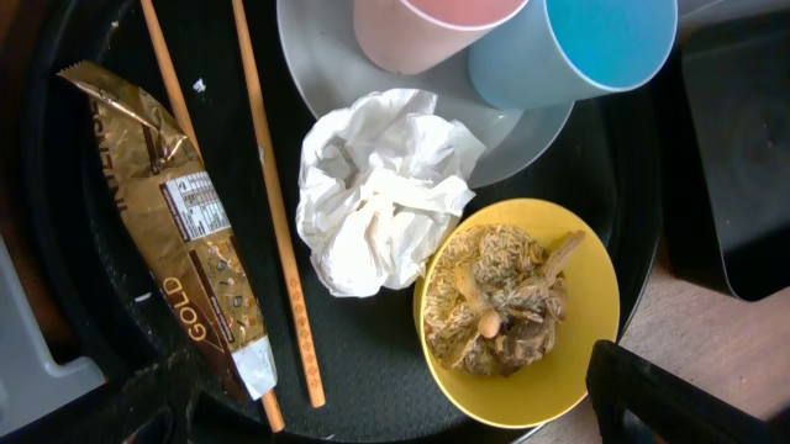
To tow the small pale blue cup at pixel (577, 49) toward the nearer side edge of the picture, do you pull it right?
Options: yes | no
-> yes
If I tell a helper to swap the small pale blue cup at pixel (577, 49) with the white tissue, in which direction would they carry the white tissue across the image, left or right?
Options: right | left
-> right
